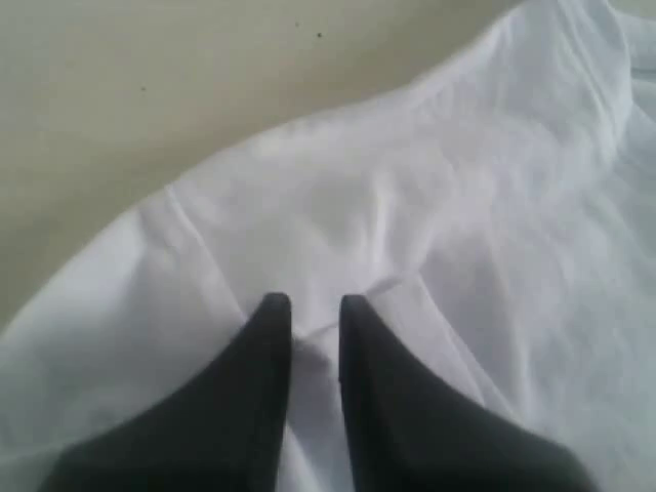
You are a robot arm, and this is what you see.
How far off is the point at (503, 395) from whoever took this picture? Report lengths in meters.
0.143 meters.
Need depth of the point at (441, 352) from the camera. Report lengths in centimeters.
14.3 centimeters.
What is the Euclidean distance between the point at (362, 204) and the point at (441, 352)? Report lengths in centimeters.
4.8 centimeters.
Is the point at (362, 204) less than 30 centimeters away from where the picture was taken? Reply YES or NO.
YES.
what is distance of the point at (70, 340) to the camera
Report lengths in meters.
0.123 meters.
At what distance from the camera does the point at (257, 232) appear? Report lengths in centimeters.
14.2 centimeters.
